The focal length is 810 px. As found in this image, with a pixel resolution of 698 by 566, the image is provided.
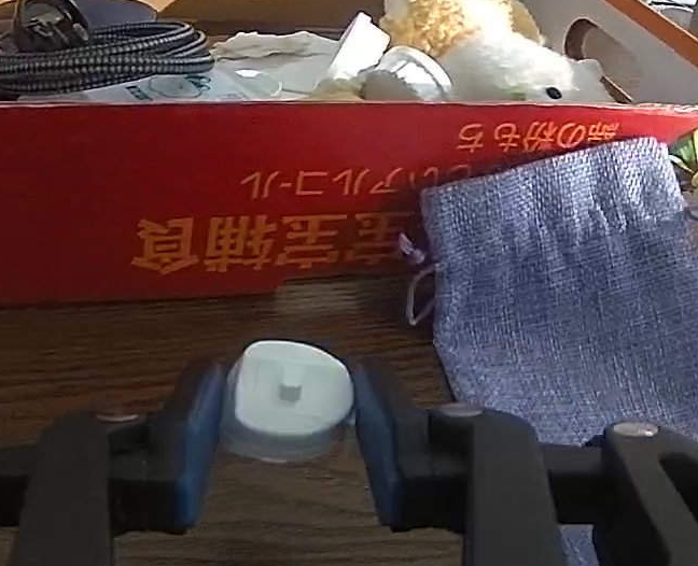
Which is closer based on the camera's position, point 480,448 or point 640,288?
point 480,448

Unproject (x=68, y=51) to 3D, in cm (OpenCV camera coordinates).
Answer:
(-9.8, -8.0, 26.0)

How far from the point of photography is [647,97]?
34.9cm

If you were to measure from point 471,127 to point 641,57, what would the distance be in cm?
16.8

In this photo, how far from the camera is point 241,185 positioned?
0.22 m

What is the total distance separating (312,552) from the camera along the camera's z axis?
0.616 feet

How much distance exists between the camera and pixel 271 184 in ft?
0.74

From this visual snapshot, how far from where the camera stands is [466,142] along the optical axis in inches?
9.32

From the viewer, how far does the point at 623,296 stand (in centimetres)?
24.4

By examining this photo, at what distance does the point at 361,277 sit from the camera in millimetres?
270

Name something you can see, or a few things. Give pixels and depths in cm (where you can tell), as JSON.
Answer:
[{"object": "red cardboard box", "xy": [122, 203], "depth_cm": 21.6}, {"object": "plush toy", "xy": [476, 42], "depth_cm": 33.2}, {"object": "small white bottle cap", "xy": [288, 396], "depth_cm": 14.1}, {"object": "coiled black cable", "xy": [91, 56]}]

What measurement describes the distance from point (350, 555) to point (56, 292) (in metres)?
0.12

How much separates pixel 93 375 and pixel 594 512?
0.517ft

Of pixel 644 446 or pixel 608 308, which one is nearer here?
pixel 644 446

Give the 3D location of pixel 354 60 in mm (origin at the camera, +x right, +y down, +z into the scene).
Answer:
(3, -93, 328)

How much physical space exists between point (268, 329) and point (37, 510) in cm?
17.2

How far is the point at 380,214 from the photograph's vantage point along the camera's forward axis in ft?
0.81

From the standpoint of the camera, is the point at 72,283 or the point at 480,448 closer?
the point at 480,448
